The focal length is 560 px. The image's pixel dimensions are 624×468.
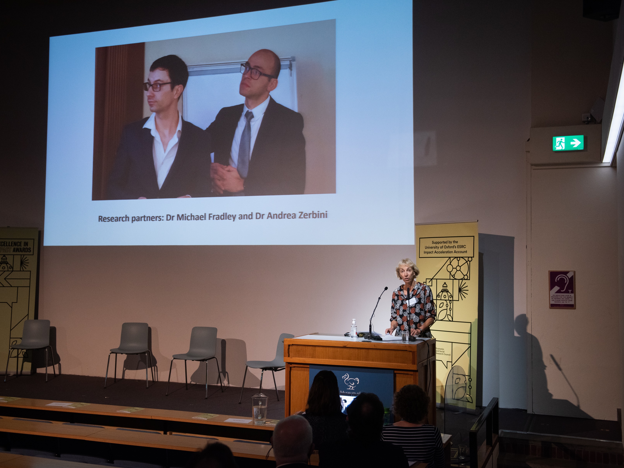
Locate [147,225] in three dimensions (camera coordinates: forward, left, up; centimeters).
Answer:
(676, 199, 10)

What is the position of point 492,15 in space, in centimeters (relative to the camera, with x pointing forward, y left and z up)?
(581, -186, 224)

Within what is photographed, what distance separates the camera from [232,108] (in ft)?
21.3

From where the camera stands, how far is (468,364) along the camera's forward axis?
5.36 metres

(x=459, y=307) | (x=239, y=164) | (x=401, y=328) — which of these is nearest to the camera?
(x=401, y=328)

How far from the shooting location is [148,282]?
22.6ft

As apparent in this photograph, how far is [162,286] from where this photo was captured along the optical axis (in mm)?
6843

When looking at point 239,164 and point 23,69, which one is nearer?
point 239,164

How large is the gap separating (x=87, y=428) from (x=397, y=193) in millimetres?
3749

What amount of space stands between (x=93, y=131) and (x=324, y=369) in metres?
4.83

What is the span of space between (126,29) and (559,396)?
21.1ft

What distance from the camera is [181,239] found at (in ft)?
21.8

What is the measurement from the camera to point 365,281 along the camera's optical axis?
6.15 m

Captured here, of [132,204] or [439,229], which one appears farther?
[132,204]

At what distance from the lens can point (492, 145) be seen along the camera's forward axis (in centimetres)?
582

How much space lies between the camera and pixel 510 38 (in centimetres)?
575

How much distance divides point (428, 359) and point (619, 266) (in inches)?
84.7

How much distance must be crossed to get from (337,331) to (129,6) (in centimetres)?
486

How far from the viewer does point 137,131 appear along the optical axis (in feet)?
22.5

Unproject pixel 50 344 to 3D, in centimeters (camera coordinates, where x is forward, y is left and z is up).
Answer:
(729, 342, -145)

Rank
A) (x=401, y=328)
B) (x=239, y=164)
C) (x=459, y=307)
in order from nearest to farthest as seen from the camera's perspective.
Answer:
(x=401, y=328), (x=459, y=307), (x=239, y=164)

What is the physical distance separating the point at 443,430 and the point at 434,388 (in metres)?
0.74

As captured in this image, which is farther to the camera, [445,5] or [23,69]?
[23,69]
